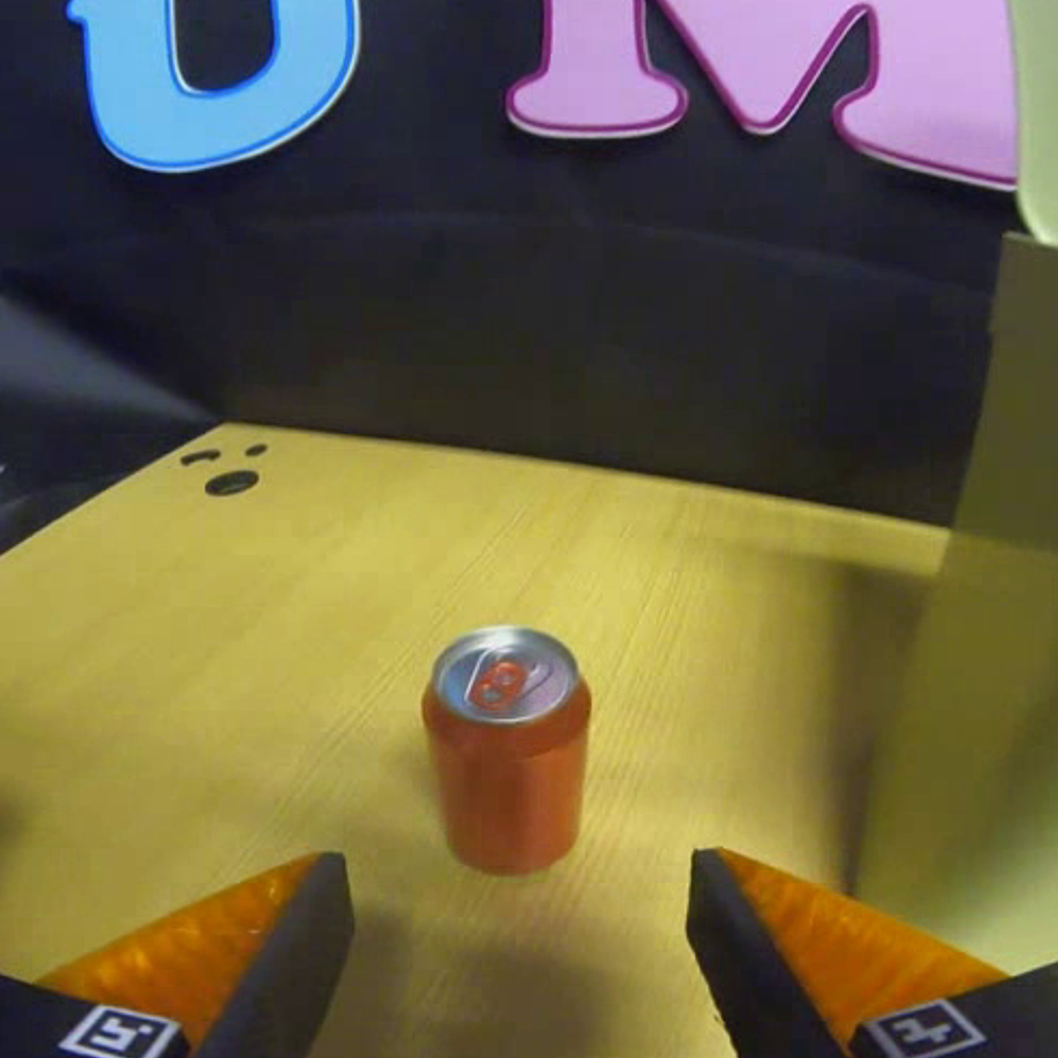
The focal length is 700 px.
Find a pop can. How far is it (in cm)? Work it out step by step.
Pixel: (506, 750)
Edges: (432, 751), (586, 751)
Size in the image = 586 - 432 = 154 px
True size ≈ 5.4 cm
Depth = focal length × true size / size in the image = 700 × 5.4 / 154 = 24.5 cm
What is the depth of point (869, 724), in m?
0.351
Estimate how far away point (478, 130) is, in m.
0.373
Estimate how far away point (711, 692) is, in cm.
38.2
